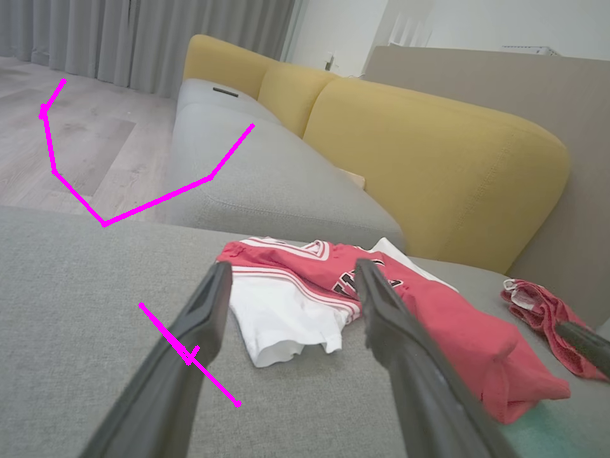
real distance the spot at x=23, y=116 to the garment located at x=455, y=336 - 7.0 feet
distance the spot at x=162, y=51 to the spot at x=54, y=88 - 4.0 feet
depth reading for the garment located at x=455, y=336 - 0.9 feet
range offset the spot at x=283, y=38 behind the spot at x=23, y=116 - 6.1 feet
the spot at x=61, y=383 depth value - 0.6 feet
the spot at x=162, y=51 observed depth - 10.1 feet
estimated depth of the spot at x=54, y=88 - 7.2 feet
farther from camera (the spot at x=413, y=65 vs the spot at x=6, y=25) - The spot at x=6, y=25
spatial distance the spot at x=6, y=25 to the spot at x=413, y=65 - 11.5 feet
